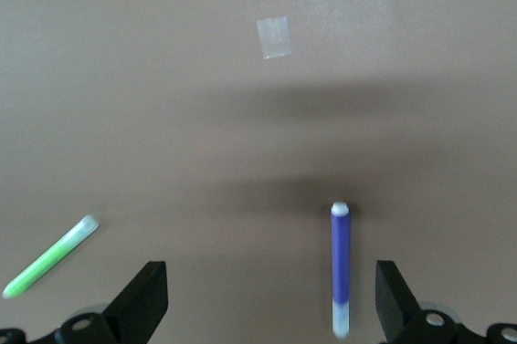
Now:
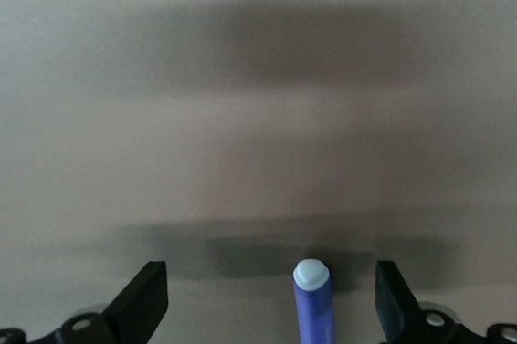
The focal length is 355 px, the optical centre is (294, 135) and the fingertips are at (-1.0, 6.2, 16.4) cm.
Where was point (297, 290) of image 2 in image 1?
[332, 217]
